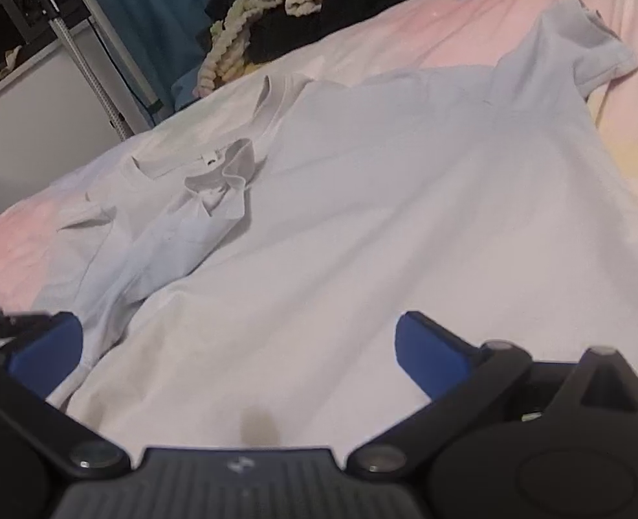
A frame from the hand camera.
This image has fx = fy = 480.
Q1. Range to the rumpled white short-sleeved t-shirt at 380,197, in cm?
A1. Roughly 30.1 cm

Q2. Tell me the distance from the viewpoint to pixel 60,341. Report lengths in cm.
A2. Roughly 11.4 cm

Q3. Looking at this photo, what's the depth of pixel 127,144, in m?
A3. Roughly 0.612 m

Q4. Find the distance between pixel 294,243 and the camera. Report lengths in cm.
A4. Roughly 30.2 cm

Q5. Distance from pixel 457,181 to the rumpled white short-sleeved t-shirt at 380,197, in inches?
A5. Roughly 2.0 in

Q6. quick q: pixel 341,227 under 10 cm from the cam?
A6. Nope

